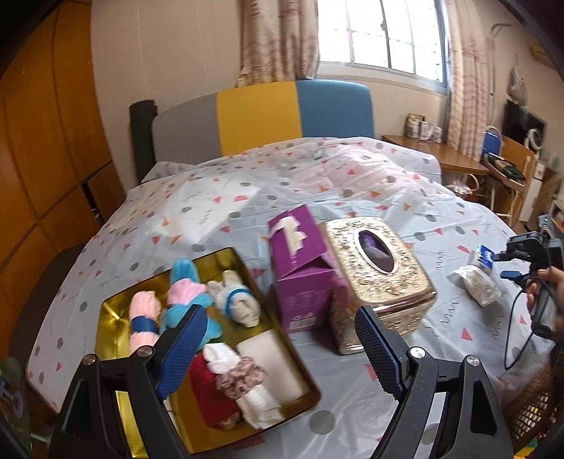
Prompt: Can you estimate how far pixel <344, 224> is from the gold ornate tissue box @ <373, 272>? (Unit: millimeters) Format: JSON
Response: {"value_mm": 97}

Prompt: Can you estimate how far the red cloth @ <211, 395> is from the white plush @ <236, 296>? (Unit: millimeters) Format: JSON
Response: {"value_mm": 130}

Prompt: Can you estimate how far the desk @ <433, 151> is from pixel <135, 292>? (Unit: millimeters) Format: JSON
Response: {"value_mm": 1406}

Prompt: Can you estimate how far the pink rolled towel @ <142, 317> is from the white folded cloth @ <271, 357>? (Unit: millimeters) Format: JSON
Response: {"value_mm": 205}

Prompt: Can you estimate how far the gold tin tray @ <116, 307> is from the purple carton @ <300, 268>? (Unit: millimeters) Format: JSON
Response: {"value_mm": 352}

